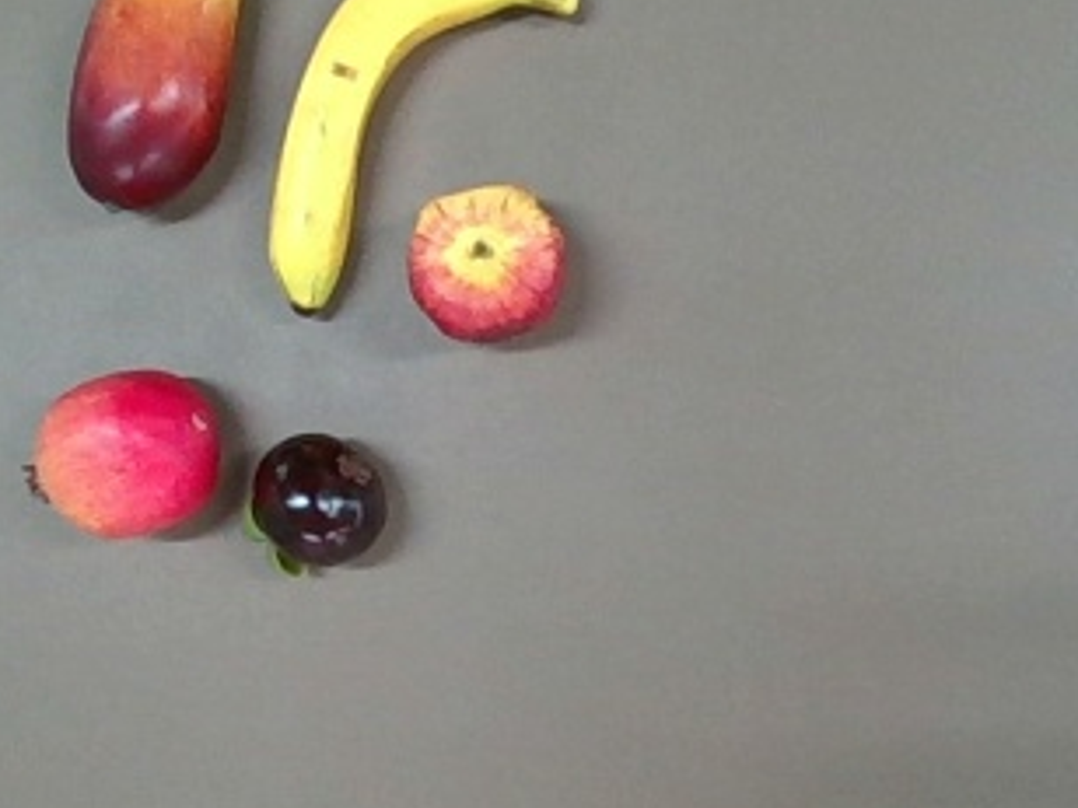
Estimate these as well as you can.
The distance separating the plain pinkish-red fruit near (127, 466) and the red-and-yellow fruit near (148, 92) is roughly 161 mm.
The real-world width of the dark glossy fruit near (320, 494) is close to 60 mm.
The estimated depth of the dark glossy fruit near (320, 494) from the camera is 597 mm.
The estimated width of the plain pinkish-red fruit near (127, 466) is 77 mm.
